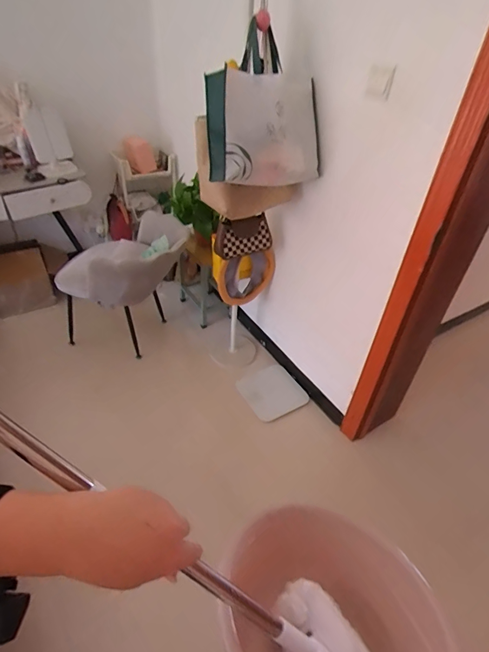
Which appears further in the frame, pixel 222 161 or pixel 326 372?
pixel 326 372

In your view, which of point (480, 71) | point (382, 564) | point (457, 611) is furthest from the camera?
point (457, 611)

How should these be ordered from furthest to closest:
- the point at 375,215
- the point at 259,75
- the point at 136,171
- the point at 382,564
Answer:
the point at 136,171 → the point at 375,215 → the point at 259,75 → the point at 382,564

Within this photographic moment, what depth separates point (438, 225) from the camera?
1068 mm

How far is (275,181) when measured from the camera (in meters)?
1.308

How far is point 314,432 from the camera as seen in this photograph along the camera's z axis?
201.1 cm

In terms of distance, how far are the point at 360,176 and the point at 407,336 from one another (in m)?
0.645

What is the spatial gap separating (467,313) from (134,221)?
225.2 cm

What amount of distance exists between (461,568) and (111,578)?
93.67 inches

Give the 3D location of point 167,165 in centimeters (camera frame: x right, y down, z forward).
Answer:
(-49.0, -102.2, 248.6)

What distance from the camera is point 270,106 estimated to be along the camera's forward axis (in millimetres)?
1207

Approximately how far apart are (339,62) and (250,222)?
24.21 inches

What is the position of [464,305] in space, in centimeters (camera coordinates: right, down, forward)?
(139.1, -13.1, 246.9)

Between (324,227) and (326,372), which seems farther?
(326,372)

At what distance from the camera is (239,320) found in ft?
6.710

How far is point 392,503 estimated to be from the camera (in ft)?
7.149

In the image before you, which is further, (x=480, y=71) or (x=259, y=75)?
(x=259, y=75)

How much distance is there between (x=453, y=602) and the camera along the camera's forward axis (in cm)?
197.7

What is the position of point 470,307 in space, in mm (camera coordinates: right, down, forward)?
(1423, -114, 2458)

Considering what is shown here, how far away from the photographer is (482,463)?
2.290 m

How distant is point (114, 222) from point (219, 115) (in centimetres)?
163.7

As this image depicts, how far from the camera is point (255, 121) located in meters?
1.203

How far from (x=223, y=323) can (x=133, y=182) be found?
40.68 inches
